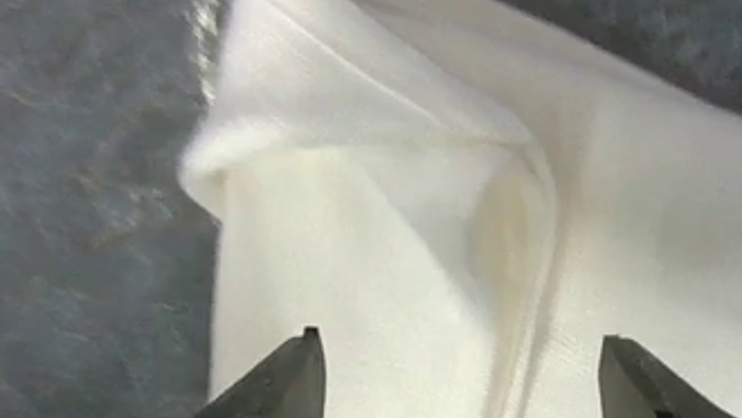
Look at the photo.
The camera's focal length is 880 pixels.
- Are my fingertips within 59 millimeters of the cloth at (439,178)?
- yes
